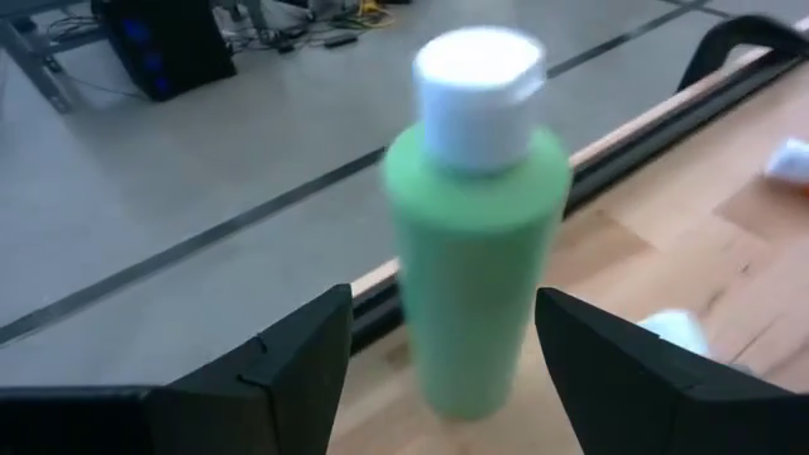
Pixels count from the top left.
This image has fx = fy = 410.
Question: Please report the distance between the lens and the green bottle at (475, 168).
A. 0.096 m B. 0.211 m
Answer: A

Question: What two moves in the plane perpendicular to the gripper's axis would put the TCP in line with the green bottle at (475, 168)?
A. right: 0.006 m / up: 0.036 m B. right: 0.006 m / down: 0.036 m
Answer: A

